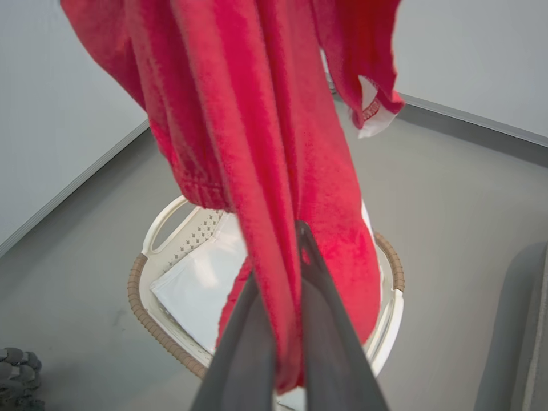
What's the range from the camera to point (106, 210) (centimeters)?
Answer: 57.3 cm.
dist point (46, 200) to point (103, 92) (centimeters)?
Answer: 22.5 cm.
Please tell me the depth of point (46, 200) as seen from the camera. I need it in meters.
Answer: 0.506 m.
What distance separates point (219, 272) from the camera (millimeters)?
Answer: 421 mm.
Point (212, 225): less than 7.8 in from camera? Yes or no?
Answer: No.
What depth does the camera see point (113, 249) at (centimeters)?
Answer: 52.4 cm.
